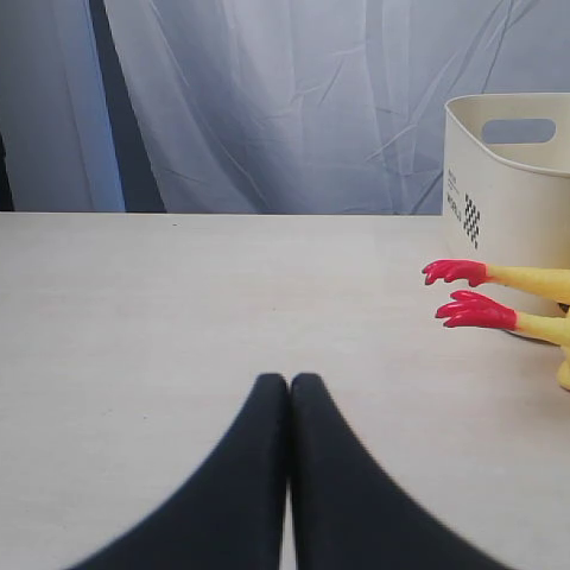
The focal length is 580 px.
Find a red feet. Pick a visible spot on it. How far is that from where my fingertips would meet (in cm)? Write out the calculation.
Where the fingertips would meet: at (292, 414), depth ~ 12.0 cm
Red feet: at (472, 309), depth ~ 35.3 cm
Ahead = object depth - fingertip depth = 35.3 - 12.0 = 23.3 cm
Right of the fingertips ~ 11.1 cm
Down from the fingertips ~ -0.1 cm
Distance = sqrt(ahead**2 + right**2 + down**2) = sqrt(23.3**2 + 11.1**2 + (-0.1)**2) = 25.8 cm
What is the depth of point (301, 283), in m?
0.556
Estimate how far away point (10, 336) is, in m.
0.489
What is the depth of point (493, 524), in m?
0.321
